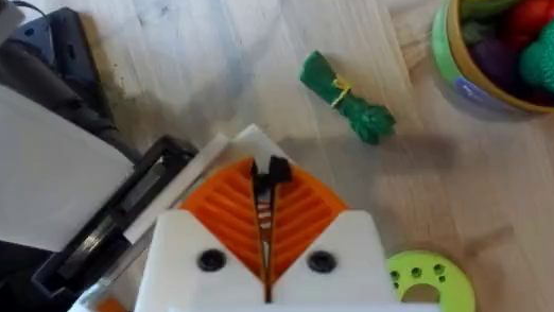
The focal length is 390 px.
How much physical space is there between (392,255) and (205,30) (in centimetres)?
28.9

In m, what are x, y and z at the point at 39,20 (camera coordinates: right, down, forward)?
(-0.252, -0.144, 0.403)

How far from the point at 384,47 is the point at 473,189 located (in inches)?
6.22

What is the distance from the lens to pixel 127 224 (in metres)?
0.192

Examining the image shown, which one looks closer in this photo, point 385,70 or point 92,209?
point 92,209

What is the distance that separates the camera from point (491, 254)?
36.7cm

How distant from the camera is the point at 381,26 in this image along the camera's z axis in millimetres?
381

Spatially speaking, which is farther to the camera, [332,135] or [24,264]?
[24,264]

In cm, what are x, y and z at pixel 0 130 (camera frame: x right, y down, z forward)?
(-10.3, -1.0, 13.9)

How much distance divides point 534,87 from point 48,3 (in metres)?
0.466

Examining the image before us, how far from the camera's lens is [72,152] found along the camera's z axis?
0.167 metres

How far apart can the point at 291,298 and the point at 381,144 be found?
281 millimetres

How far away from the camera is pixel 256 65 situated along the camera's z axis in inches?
15.35

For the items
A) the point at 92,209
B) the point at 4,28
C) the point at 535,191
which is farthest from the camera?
the point at 535,191

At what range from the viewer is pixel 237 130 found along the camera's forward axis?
0.390 metres

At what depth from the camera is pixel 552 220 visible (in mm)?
364

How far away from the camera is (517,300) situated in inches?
14.35

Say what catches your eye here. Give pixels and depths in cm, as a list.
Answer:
- yellow bucket (469, 76): 29.1 cm
- green vegetable (344, 93): 36.1 cm
